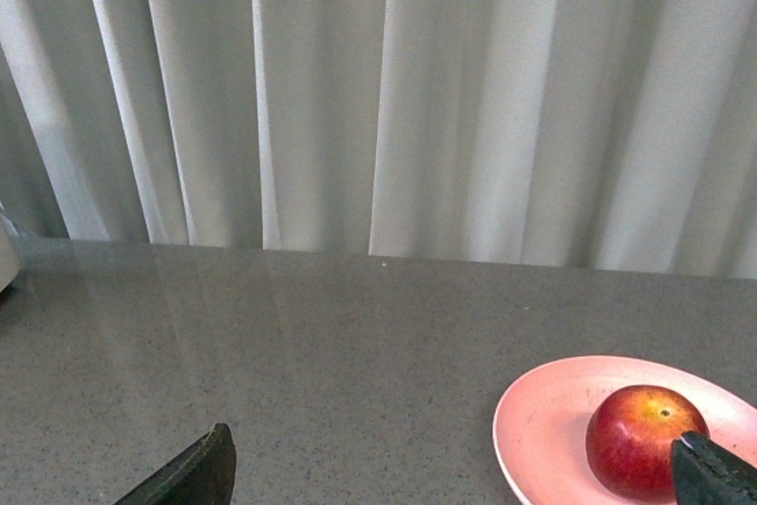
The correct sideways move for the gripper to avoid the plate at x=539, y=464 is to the left.
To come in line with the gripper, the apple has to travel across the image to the left.
